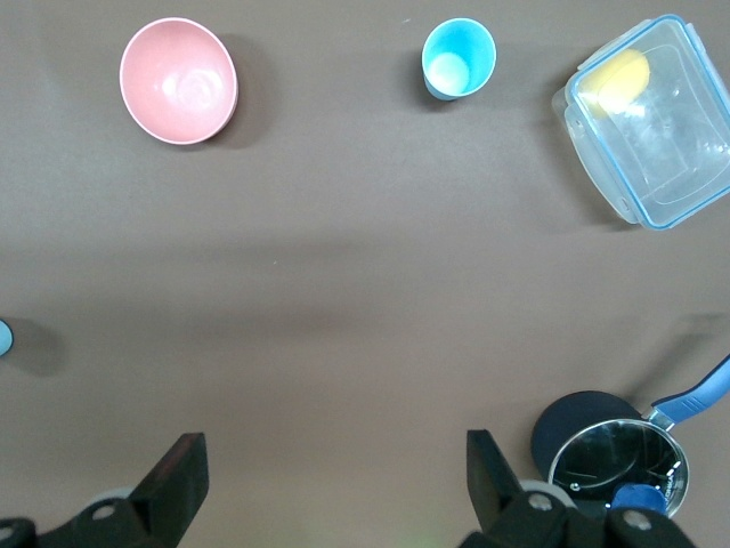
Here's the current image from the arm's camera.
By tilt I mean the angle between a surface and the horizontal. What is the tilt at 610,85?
16°
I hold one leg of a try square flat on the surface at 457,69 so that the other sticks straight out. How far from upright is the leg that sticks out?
1°
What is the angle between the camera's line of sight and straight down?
12°
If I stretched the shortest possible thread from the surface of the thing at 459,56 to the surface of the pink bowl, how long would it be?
217 mm
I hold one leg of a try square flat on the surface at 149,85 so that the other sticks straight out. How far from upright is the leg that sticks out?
46°
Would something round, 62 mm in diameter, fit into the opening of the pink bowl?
yes
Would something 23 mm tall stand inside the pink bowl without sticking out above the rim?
yes
